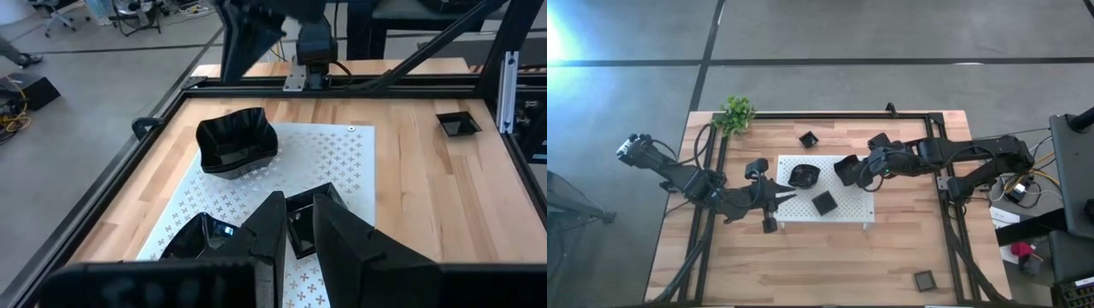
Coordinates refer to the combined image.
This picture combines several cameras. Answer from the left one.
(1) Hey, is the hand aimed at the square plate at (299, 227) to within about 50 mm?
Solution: No.
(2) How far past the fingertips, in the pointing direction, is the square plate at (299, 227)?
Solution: About 12.7 cm.
